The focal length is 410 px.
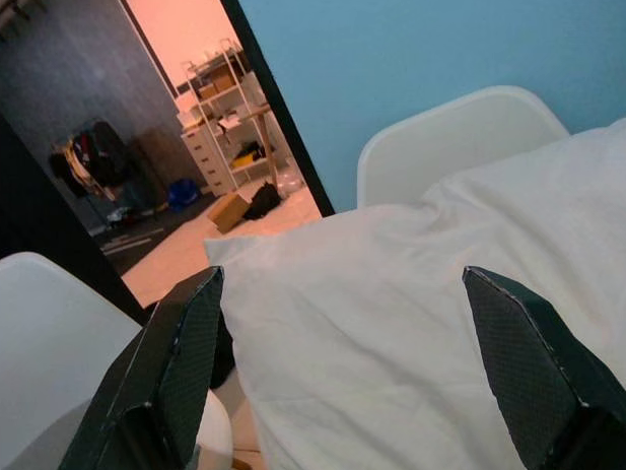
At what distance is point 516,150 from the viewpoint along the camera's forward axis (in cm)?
47.9

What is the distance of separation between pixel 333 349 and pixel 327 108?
0.340m

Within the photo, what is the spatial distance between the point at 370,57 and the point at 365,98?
5.3 cm

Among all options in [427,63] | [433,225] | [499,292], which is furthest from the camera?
[427,63]

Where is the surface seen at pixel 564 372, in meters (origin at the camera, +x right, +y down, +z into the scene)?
(0.044, 0.024, 0.072)

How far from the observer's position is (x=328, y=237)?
17.88 inches

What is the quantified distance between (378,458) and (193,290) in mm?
353

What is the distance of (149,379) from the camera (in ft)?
0.228

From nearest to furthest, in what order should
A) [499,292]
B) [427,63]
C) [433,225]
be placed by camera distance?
[499,292] → [433,225] → [427,63]

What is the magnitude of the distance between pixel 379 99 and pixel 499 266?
0.294 meters

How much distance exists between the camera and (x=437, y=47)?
1.656 ft

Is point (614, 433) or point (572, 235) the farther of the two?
point (572, 235)

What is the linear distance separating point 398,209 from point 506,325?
35.9 cm

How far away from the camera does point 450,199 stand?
42.6 cm

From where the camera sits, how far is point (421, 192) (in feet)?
1.669

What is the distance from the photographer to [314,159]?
619 millimetres

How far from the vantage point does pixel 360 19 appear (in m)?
0.519

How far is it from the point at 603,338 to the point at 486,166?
0.646 feet

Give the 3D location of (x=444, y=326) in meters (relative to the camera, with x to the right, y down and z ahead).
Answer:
(0.115, 0.080, 0.363)

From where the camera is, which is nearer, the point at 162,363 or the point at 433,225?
the point at 162,363

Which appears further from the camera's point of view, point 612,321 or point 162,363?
point 612,321

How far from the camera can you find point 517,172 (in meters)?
0.402

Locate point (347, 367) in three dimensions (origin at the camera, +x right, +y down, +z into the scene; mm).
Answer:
(33, 127, 395)
